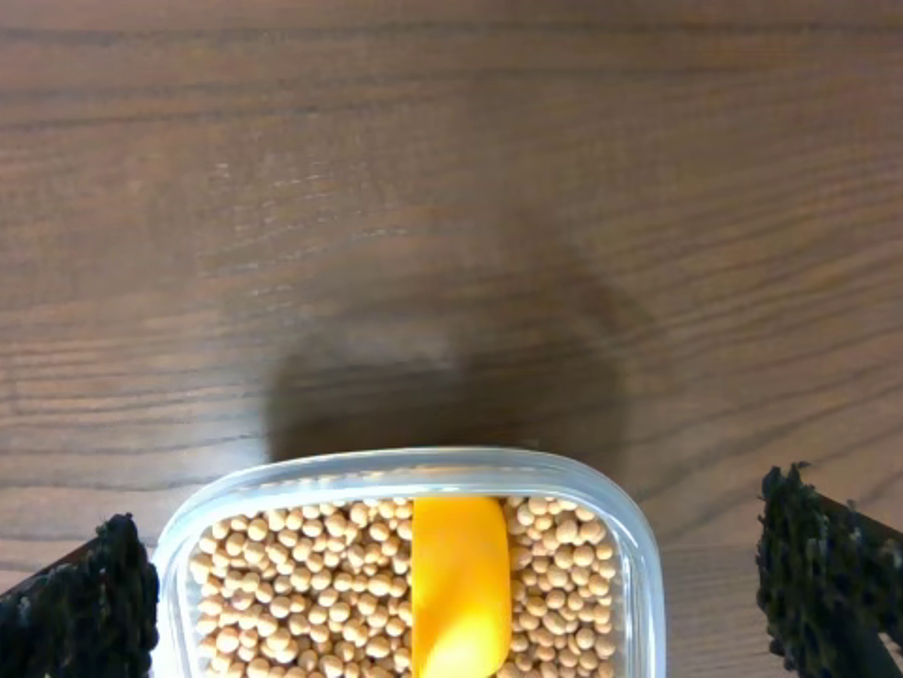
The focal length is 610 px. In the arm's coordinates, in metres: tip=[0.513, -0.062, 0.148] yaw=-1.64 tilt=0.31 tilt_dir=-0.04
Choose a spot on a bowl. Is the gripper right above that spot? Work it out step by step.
Bowl: pixel (427, 471)
Where the gripper would land: (439, 378)
Offset right in the picture ≈ -0.002 m
Offset up in the picture ≈ -0.016 m
Picture right, in the arm's axes = (cos(yaw), sin(yaw)) = (cos(-1.64), sin(-1.64)) = (-0.069, -0.998)
Picture up, in the arm's axes = (-sin(yaw), cos(yaw)) = (0.998, -0.069)
Move = offset right * picture right + offset up * picture up = -0.002 * (-0.069, -0.998) + (-0.016) * (0.998, -0.069) = (-0.016, 0.003) m
Goal = tip + move = (0.513, -0.062) + (-0.016, 0.003) = (0.497, -0.059) m
Distance to move = sqrt((-0.016)^2 + 0.003^2) = 0.016 m
Lined up (within 0.02 m)? 0.016 < 0.02, so yes
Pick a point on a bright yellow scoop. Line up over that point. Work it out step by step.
Bright yellow scoop: pixel (461, 547)
Where the gripper would land: (439, 378)
Offset right in the picture ≈ 0.008 m
Offset up in the picture ≈ -0.041 m
Picture right, in the arm's axes = (cos(yaw), sin(yaw)) = (cos(-1.64), sin(-1.64)) = (-0.069, -0.998)
Picture up, in the arm's axes = (-sin(yaw), cos(yaw)) = (0.998, -0.069)
Move = offset right * picture right + offset up * picture up = 0.008 * (-0.069, -0.998) + (-0.041) * (0.998, -0.069) = (-0.041, -0.005) m
Goal = tip + move = (0.513, -0.062) + (-0.041, -0.005) = (0.472, -0.067) m
Distance to move = sqrt((-0.041)^2 + (-0.005)^2) = 0.041 m
Already lined up (within 0.02 m)? 0.041 >= 0.02, so no
